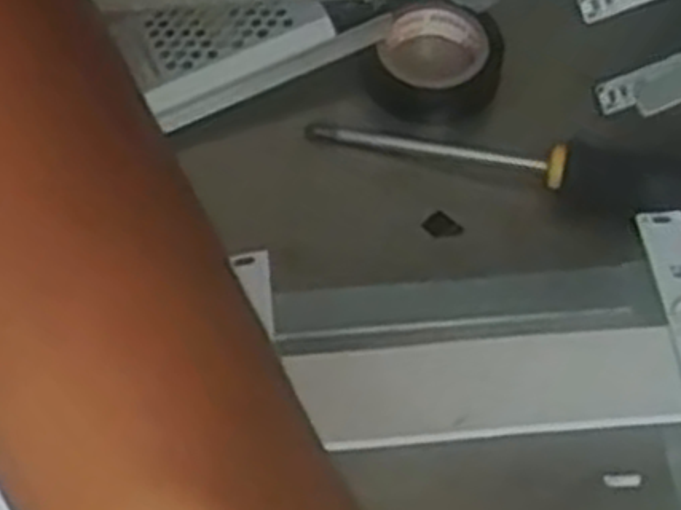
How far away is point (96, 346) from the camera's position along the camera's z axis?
0.17 metres

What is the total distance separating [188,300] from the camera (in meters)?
0.18

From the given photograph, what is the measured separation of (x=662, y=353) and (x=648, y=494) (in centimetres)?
10.7

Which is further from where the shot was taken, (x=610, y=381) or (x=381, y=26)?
(x=381, y=26)

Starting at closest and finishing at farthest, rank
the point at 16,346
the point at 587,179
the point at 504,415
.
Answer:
the point at 16,346, the point at 504,415, the point at 587,179

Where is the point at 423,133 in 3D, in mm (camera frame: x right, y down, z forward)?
(34, -50, 484)

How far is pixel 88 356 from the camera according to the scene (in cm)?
16.7

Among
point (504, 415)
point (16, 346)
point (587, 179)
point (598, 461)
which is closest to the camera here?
point (16, 346)

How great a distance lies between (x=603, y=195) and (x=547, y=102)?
0.06 m

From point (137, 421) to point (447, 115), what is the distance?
0.34 meters

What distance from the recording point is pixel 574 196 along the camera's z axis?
46.4 cm

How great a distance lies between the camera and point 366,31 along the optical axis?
0.48m

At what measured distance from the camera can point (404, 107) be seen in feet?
1.60

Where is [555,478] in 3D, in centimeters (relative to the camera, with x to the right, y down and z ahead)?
(7.4, 7.7, 41.6)

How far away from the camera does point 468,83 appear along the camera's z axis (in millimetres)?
482

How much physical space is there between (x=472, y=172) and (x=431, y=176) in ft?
0.06

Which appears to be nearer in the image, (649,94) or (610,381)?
(610,381)

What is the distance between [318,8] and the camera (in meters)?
0.47

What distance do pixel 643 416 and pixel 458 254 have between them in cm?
16.4

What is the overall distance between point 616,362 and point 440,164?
0.18 metres

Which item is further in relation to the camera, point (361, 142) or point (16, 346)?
point (361, 142)

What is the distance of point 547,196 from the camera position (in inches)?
18.43

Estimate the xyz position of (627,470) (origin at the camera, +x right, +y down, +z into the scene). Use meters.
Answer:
(0.098, 0.073, 0.411)
